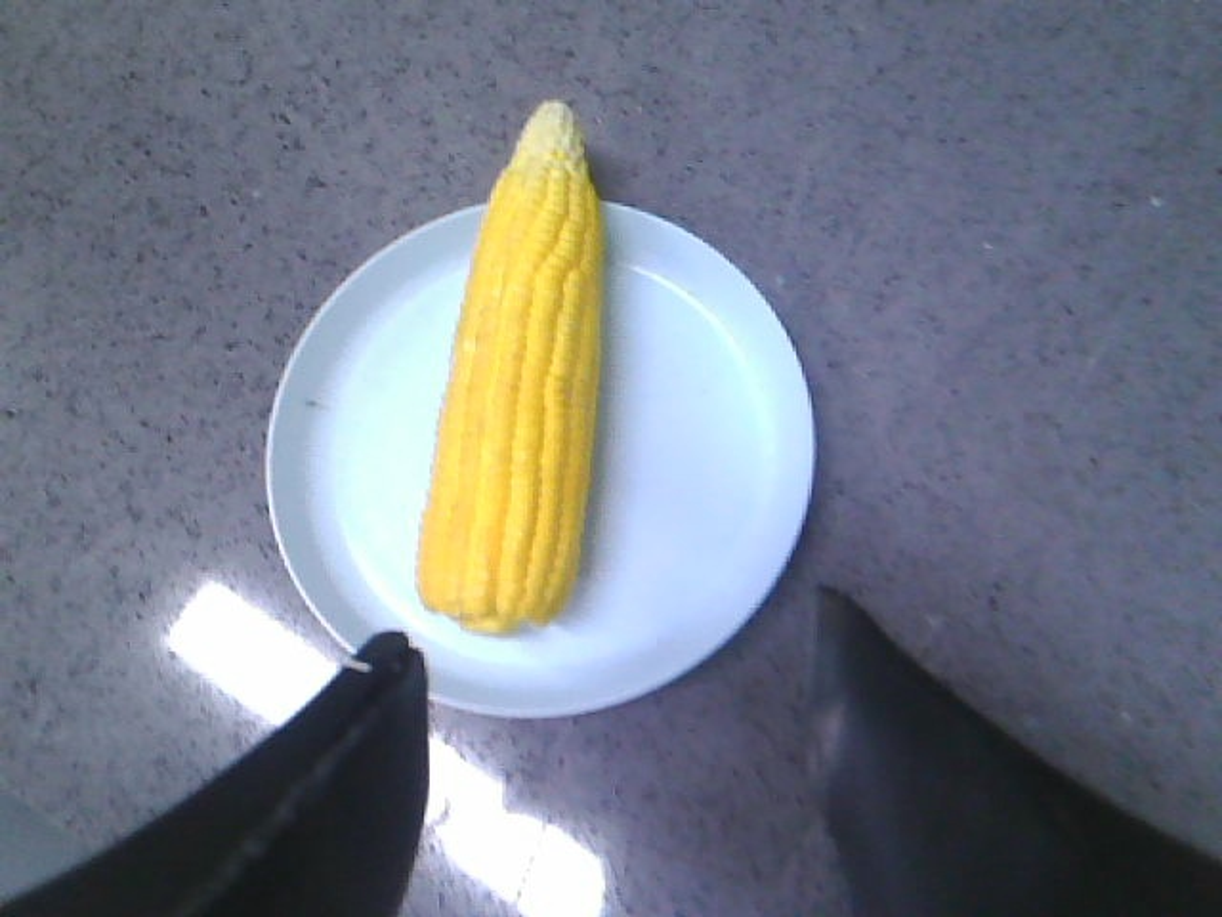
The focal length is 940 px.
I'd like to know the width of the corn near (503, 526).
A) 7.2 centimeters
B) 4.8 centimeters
B
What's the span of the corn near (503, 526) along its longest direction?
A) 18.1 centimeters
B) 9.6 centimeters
A
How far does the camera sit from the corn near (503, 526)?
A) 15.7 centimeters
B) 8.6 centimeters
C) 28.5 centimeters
C
